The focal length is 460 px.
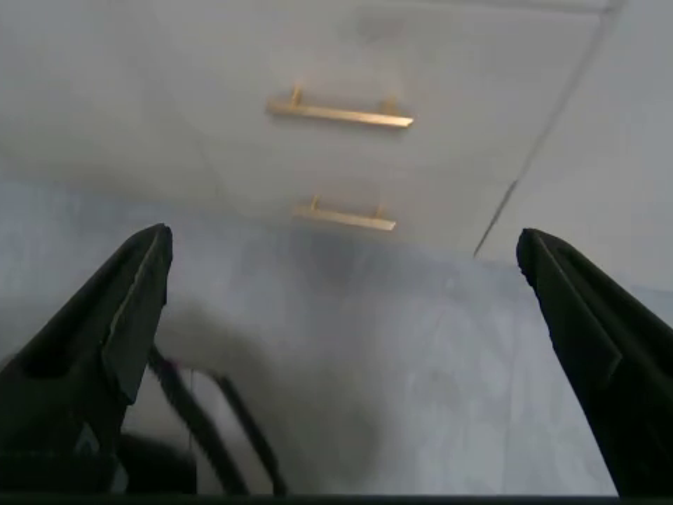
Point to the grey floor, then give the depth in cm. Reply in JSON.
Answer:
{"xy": [361, 365], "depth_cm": 71.9}

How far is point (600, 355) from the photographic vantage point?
0.10 meters

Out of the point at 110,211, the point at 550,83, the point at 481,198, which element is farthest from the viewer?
the point at 110,211

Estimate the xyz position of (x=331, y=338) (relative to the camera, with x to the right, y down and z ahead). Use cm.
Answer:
(-0.8, 13.6, 73.6)

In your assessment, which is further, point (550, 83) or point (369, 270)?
point (369, 270)

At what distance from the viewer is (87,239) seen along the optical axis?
0.84 m

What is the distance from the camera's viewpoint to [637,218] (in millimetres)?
593

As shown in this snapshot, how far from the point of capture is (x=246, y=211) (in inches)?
31.55

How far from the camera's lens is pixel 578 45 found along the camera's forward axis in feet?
1.25

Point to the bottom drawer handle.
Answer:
(345,218)

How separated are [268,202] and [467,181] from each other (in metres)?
0.32

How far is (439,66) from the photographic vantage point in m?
0.43

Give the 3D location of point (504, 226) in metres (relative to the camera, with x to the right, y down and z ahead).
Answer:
(0.242, -0.038, 0.679)

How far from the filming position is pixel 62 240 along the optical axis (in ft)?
2.77

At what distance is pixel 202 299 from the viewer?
77.6 centimetres

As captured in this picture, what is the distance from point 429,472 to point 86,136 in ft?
2.33

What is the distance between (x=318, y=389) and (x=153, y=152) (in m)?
0.44

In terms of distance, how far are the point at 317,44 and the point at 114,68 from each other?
25.8 centimetres

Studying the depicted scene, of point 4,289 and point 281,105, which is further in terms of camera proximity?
point 4,289
